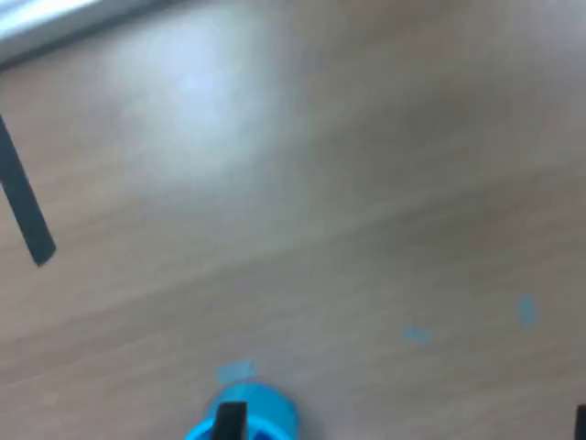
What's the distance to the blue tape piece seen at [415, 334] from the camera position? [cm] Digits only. 48.3
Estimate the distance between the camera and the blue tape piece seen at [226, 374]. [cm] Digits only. 49.9
